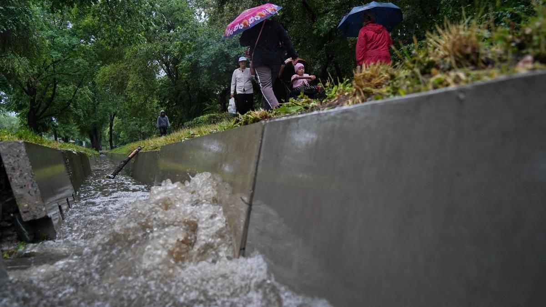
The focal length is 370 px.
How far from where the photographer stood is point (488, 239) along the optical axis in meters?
1.41

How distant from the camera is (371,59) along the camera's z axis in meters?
6.25

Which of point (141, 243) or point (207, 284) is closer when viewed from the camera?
point (207, 284)

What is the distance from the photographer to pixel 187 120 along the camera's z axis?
933 inches

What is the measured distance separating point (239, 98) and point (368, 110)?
20.1ft

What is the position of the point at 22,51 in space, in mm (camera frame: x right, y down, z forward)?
(-9077, -3703, 13281)

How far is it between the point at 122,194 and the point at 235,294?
270 inches

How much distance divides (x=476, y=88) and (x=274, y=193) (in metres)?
1.89

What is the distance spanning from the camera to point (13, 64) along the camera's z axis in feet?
50.2

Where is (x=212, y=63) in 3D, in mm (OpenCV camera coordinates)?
(-2900, -4302, 17531)

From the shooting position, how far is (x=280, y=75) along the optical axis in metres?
7.80

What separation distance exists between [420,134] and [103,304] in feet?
7.89

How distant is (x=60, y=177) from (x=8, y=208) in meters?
2.47

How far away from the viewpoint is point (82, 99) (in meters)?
28.3

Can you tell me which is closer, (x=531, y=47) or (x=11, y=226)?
(x=531, y=47)

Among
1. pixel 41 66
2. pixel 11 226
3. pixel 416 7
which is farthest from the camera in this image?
pixel 41 66

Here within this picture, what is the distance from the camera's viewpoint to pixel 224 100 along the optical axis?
2184 centimetres

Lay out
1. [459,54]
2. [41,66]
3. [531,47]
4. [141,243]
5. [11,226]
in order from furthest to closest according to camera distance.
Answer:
1. [41,66]
2. [11,226]
3. [141,243]
4. [459,54]
5. [531,47]

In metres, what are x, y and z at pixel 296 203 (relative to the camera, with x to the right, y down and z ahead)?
(0.17, 0.37, 2.70)

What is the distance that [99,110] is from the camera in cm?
3725

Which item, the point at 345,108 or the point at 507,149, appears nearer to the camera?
the point at 507,149

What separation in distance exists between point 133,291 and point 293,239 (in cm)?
128

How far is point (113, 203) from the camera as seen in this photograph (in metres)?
7.19
